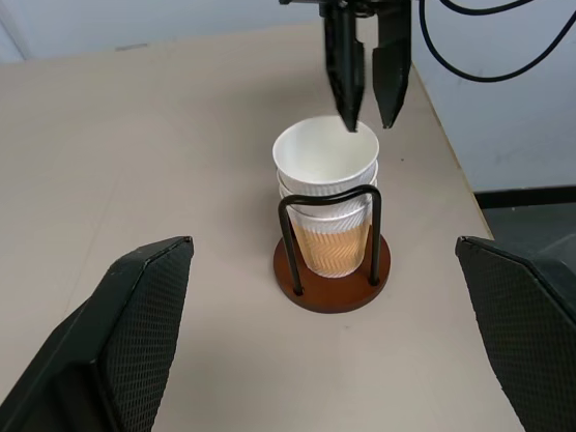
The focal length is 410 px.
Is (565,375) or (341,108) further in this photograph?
(341,108)

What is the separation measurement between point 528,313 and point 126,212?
443 millimetres

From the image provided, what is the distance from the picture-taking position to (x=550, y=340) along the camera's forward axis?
2.67 inches

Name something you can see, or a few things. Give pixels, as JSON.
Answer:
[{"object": "wire cup holder", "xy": [334, 291]}]

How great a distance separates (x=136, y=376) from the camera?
0.224ft

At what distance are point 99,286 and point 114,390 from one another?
0.018 metres

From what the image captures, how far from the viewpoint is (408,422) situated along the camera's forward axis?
0.280m

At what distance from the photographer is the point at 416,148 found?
0.459 meters

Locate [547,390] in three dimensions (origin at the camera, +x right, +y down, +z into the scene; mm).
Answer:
(44, 29, 69)

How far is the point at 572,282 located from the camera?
0.071 metres

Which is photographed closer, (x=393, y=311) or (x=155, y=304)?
(x=155, y=304)

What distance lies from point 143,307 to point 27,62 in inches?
37.35

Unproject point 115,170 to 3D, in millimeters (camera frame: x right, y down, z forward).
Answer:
(-218, -58, 511)

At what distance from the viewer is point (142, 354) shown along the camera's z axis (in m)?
0.071

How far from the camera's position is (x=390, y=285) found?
350 mm

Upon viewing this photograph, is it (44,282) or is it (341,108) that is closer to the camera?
(341,108)

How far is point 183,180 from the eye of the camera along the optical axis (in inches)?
18.76

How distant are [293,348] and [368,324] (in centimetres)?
6.3
